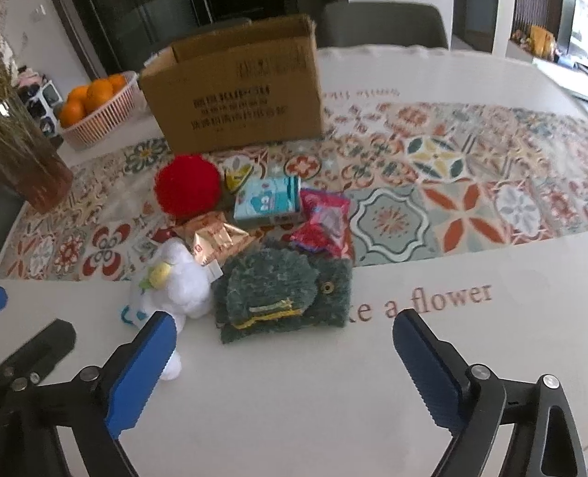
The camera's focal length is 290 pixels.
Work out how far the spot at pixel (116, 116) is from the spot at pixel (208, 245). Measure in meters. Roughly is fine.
0.49 m
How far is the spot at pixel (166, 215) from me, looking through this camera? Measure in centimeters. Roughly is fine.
35 cm
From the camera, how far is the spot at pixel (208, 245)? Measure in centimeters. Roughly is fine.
28 cm
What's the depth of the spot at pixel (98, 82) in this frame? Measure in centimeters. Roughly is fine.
48 cm
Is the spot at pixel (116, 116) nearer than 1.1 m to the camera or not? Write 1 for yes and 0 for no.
1
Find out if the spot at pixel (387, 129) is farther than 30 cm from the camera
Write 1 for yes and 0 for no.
1
